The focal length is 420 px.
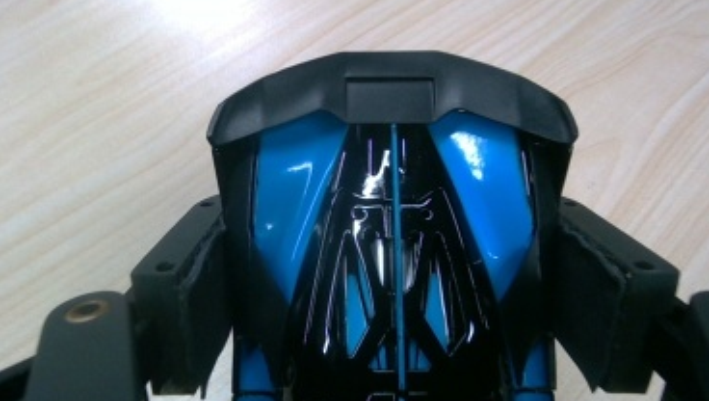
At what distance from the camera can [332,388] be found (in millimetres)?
77

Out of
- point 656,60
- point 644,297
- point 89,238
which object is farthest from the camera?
point 656,60

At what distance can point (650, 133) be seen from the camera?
188 mm

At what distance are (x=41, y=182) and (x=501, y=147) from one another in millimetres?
183

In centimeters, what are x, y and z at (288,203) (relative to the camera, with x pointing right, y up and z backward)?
(-1.3, -0.1, -7.9)

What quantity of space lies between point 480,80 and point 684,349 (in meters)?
0.052

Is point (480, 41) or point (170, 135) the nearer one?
point (170, 135)

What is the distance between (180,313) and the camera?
64mm

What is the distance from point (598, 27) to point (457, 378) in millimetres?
212

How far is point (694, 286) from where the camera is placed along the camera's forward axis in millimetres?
160

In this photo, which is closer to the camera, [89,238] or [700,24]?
[89,238]

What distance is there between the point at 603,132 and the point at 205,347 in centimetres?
18.8

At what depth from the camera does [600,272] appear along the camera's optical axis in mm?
68

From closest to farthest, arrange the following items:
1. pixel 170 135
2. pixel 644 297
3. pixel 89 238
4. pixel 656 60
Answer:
pixel 644 297 → pixel 89 238 → pixel 170 135 → pixel 656 60

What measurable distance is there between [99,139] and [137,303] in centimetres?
14.6

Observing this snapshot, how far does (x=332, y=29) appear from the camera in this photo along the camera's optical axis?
210mm

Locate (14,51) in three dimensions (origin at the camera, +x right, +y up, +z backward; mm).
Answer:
(-168, 74, -199)

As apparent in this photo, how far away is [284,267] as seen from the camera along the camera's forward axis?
0.078 metres

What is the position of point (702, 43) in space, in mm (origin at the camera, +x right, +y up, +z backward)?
(174, 79, -211)

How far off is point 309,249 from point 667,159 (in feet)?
0.590

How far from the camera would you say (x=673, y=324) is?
0.062 m

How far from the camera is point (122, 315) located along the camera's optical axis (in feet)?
0.195

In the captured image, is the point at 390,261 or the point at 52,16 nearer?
the point at 390,261
